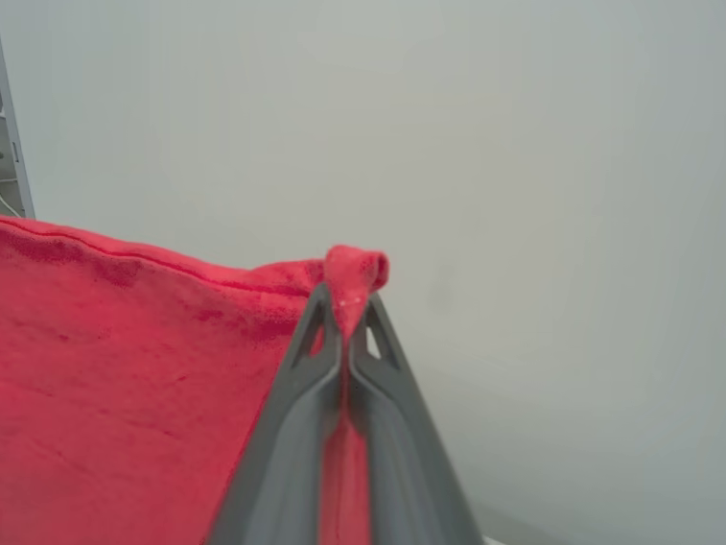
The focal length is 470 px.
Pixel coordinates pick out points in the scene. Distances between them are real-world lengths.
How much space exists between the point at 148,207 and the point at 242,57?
27.3 centimetres

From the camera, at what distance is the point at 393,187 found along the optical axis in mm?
473

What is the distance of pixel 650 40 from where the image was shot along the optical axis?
34.2 centimetres

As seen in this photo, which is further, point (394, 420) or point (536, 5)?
point (536, 5)

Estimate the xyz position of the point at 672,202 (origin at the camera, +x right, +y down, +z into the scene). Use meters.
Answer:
(0.243, -0.055, 0.384)

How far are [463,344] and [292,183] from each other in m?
0.26

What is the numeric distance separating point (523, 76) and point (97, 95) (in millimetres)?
524

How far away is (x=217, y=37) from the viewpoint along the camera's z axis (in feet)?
1.57

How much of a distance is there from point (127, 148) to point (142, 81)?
101mm

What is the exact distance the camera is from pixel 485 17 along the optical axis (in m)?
0.38

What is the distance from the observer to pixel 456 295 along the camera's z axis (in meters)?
0.50

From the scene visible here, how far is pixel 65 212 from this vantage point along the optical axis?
2.360 ft

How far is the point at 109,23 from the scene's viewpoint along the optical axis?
1.723 feet

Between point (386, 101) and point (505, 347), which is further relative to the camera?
point (505, 347)

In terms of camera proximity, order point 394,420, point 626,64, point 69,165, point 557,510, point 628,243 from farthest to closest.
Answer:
point 69,165, point 557,510, point 628,243, point 626,64, point 394,420

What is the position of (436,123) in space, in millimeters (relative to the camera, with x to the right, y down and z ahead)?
(66, -136, 429)

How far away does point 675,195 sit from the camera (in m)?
0.38

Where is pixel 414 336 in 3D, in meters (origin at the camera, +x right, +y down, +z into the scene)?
(0.057, 0.071, 0.542)

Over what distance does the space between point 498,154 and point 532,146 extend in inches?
1.13

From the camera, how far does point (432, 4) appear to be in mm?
387

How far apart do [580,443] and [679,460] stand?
0.287ft

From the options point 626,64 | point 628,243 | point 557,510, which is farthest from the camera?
point 557,510

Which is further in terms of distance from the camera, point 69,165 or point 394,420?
point 69,165
